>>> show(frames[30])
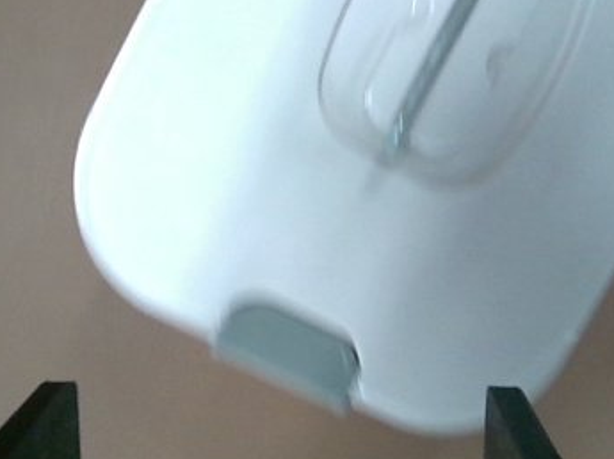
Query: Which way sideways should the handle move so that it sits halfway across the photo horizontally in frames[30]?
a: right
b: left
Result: b
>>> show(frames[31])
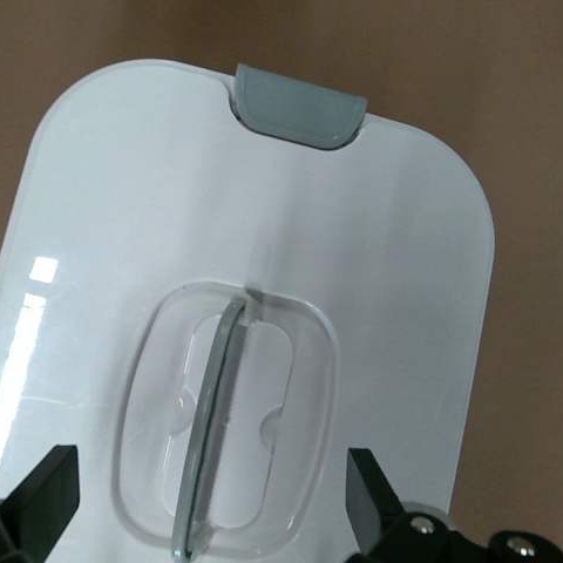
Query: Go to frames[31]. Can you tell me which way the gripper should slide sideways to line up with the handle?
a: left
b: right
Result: a
